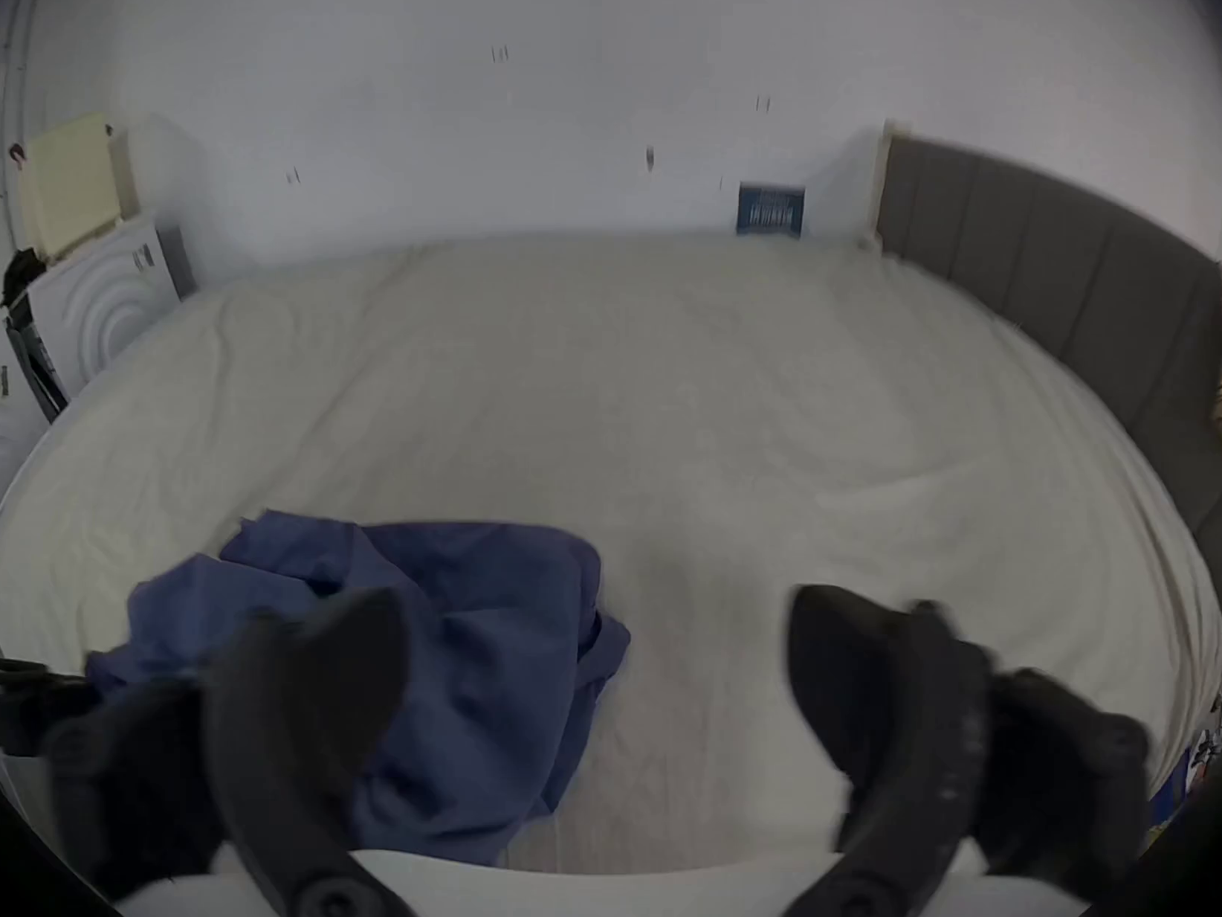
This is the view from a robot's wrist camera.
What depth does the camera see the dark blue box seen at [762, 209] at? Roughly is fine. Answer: 0.94 metres.
